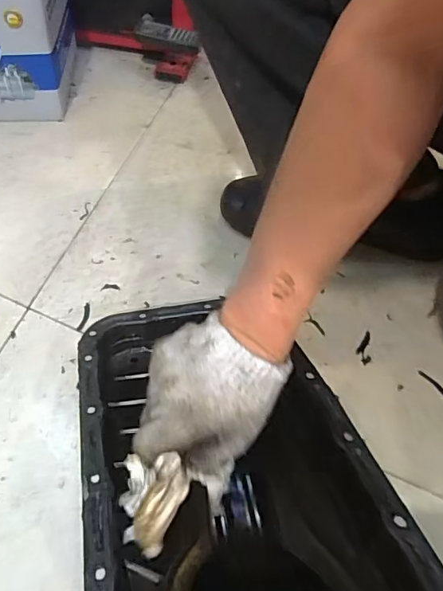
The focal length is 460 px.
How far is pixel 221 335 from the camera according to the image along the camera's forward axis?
39.4 centimetres

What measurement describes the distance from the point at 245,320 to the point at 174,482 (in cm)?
12.4

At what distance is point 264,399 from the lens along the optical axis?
1.263 feet

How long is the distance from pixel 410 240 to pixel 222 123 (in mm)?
307

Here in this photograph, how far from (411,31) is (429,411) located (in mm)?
383

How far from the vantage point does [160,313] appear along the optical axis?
19.86 inches

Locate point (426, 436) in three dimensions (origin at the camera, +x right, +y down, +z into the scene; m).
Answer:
(0.178, 0.117, 0.528)

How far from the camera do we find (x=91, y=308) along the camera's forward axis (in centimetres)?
53.3

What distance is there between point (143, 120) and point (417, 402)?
0.512 metres

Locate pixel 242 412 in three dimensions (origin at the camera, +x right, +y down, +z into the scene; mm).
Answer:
(7, 77, 376)

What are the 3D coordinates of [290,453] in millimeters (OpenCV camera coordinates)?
(44, 115, 422)

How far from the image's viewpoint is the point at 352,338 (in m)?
0.565

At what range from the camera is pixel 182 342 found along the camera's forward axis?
0.404 metres

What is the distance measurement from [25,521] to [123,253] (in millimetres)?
294

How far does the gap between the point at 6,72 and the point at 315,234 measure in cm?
52.5

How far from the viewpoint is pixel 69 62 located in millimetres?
738

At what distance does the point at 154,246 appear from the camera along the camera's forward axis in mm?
587

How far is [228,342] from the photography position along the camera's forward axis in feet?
1.279
